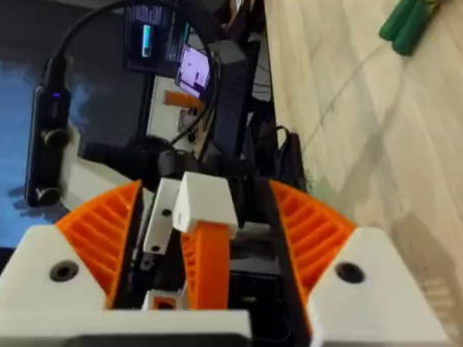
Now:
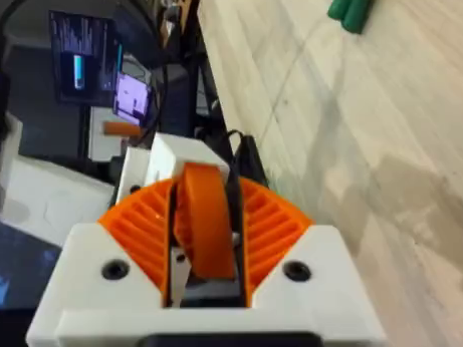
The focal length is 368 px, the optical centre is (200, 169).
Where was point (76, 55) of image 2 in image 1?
[146, 25]
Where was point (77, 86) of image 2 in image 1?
[144, 55]
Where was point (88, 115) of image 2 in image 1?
[152, 84]
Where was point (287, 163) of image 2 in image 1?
[326, 172]
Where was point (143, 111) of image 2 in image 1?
[203, 85]
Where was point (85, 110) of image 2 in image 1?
[150, 79]
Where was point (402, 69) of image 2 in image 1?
[440, 100]
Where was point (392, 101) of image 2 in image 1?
[426, 130]
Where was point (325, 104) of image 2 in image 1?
[367, 119]
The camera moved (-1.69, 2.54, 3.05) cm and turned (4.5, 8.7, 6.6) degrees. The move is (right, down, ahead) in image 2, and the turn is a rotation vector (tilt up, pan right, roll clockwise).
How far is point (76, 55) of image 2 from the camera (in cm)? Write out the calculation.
Match in image 1: (146, 25)
Lens distortion: small
Without the rotation = (146, 25) rotated by (-4.5, -8.7, -6.6) degrees = (75, 63)
Shift in y = 63 − 55 = 8 px, too small to triangulate
Estimated depth ≈ 165.8 cm
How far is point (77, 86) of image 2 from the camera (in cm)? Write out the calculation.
Match in image 1: (144, 55)
Lens distortion: small
Without the rotation = (144, 55) rotated by (-4.5, -8.7, -6.6) degrees = (75, 93)
Shift in y = 93 − 86 = 7 px, too small to triangulate
Estimated depth ≈ 179.7 cm
